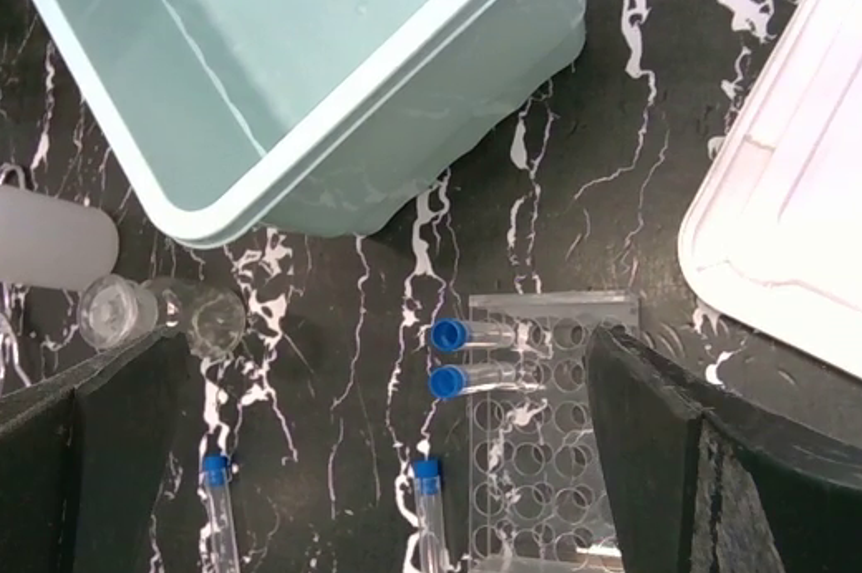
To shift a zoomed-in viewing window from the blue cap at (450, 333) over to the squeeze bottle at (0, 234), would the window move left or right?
Left.

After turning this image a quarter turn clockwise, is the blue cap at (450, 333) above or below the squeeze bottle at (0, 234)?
Below.

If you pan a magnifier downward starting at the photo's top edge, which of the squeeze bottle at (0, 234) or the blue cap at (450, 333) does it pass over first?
The squeeze bottle.

